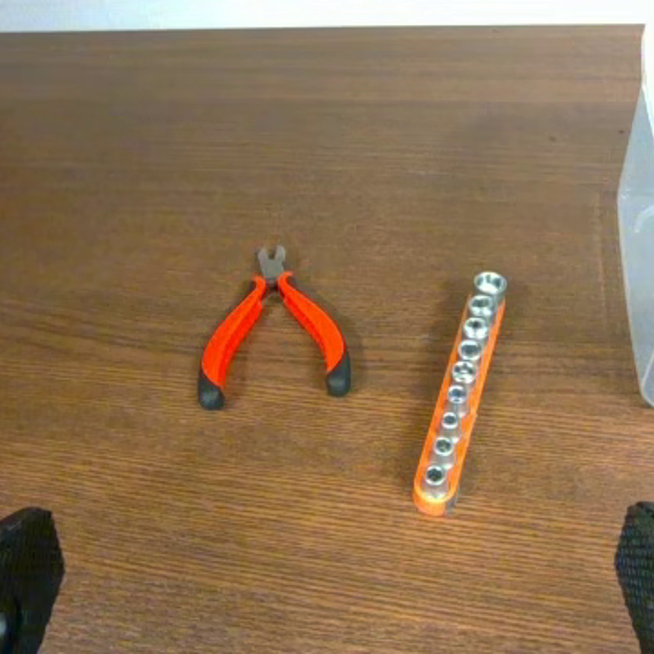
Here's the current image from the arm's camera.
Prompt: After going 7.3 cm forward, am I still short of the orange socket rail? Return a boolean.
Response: True

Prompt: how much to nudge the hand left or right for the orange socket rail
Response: Right by 5.7 cm

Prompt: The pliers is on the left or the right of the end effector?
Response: Left

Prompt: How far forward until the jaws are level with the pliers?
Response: About 22.9 cm

